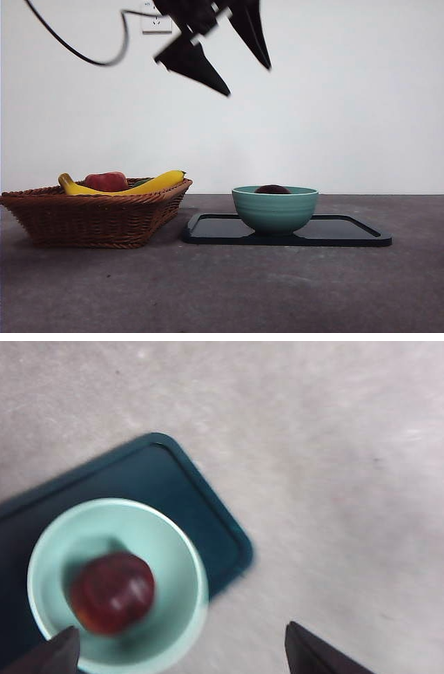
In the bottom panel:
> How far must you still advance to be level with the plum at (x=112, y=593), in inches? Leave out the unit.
5.9
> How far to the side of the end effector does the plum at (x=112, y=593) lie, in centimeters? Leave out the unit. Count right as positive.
-5.3
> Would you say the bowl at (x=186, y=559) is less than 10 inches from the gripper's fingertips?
yes
